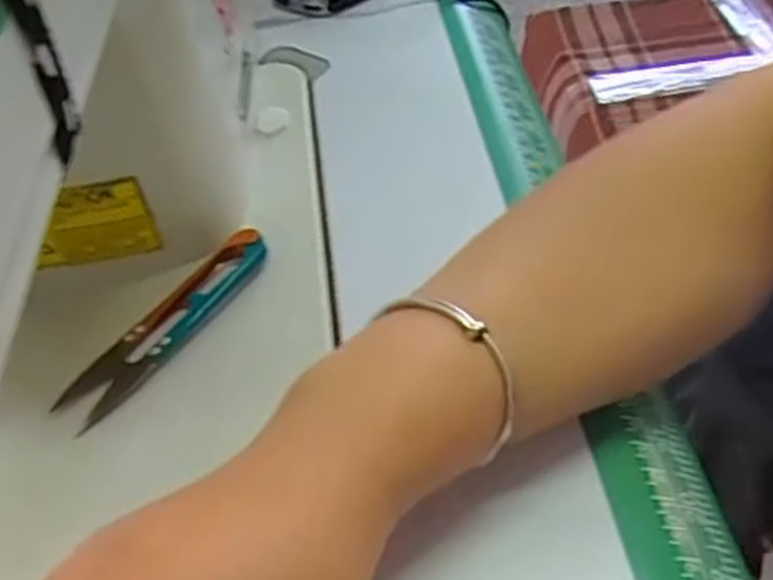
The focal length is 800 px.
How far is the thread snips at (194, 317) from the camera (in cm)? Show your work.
Edges: (54, 412), (252, 229)
Real size ≈ 10.4 cm
Apparent size = √((252 − 54)² + (412 − 229)²) = 270 px
Depth = focal length × real size / apparent size = 800 × 10.4 / 270 = 30.8 cm
